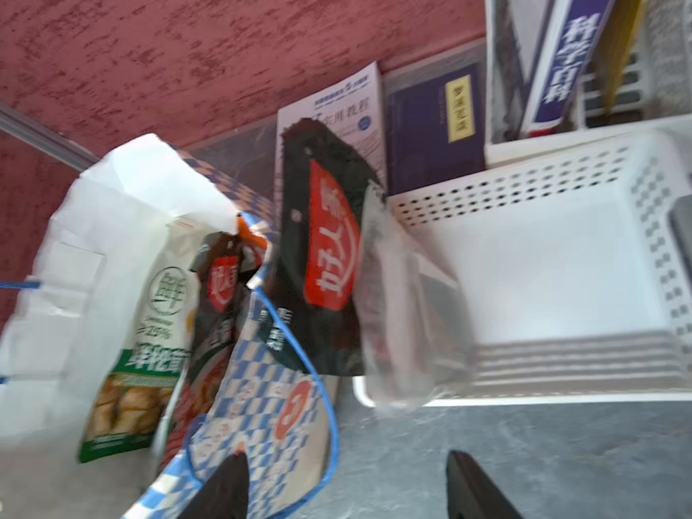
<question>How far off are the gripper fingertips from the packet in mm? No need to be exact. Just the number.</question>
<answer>161</answer>
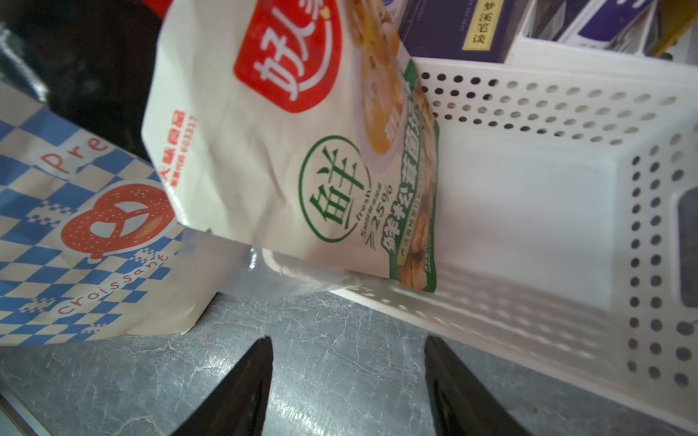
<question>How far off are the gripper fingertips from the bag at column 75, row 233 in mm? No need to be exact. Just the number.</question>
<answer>137</answer>
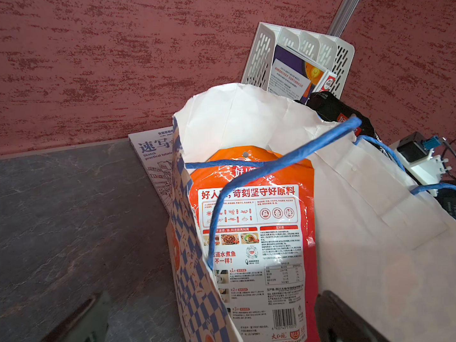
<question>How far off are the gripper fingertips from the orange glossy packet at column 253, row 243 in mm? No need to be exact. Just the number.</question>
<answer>222</answer>
